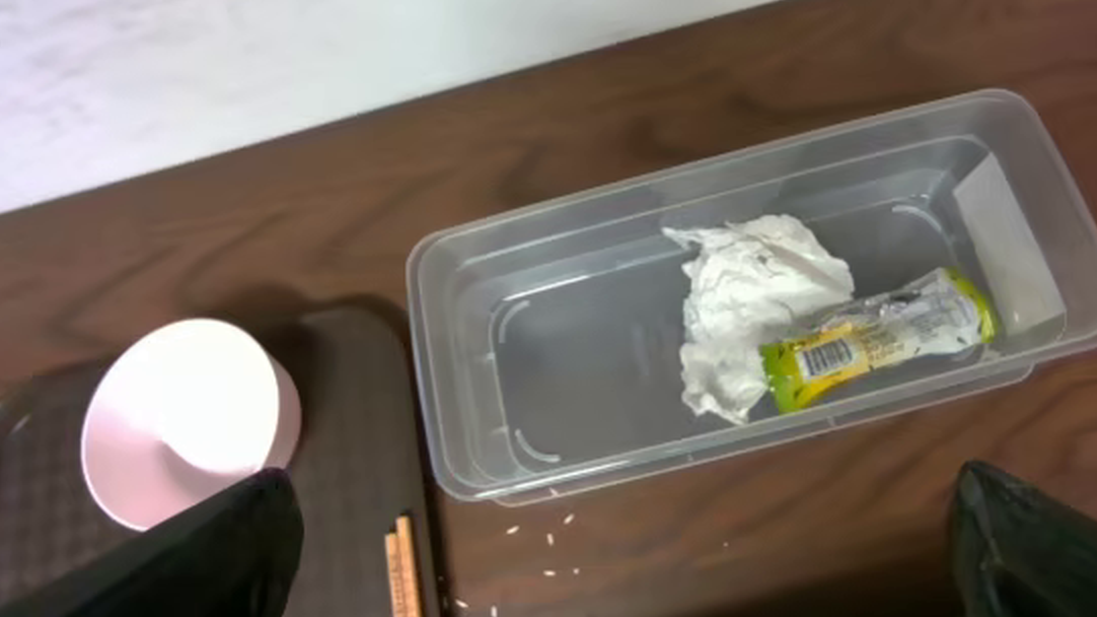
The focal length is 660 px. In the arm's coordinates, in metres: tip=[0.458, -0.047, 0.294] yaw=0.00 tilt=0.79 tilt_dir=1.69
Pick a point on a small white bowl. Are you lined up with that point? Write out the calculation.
Small white bowl: at (195, 406)
Going straight down, the gripper lands at: (673, 524)
Error right in the picture ≈ -0.297 m
Error up in the picture ≈ 0.065 m
Picture right, in the arm's axes = (cos(yaw), sin(yaw)) = (cos(0.00), sin(0.00)) = (1.000, 0.000)
Picture up, in the arm's axes = (-sin(yaw), cos(yaw)) = (0.000, 1.000)
Move = error right · picture right + error up · picture up = -0.297 · (1.000, 0.000) + 0.065 · (0.000, 1.000) = (-0.297, 0.065) m
New position = tip + move = (0.458, -0.047) + (-0.297, 0.065) = (0.161, 0.018) m
Length of the move = √((-0.297)² + 0.065²) = 0.304 m
Lined up (within 0.02 m)? 0.304 ≥ 0.02, so no
